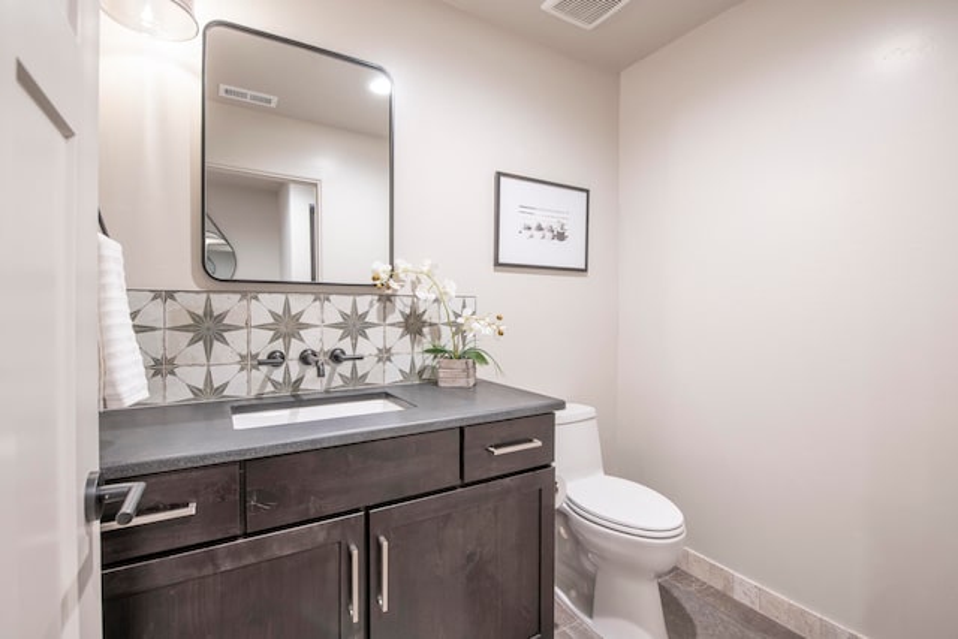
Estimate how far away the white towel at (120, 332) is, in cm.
97.5
